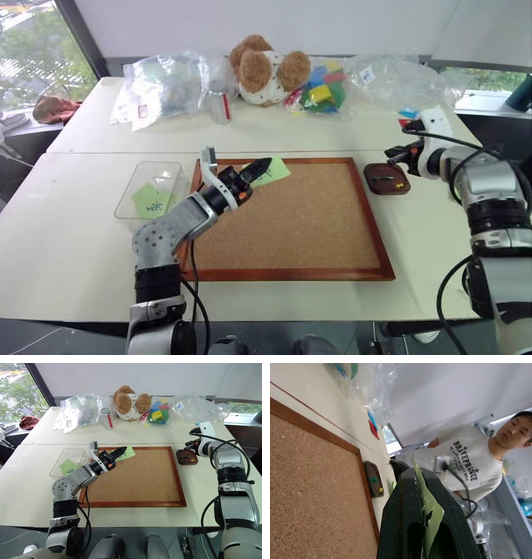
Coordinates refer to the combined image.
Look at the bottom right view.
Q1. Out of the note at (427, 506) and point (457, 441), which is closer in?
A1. The note at (427, 506)

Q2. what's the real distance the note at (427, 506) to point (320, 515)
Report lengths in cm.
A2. 15.6 centimetres

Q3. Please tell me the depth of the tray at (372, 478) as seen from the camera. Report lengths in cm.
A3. 38.1 centimetres

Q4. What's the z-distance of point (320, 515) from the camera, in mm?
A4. 177 millimetres

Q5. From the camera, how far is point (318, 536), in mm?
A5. 165 millimetres

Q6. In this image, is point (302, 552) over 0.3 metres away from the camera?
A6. No

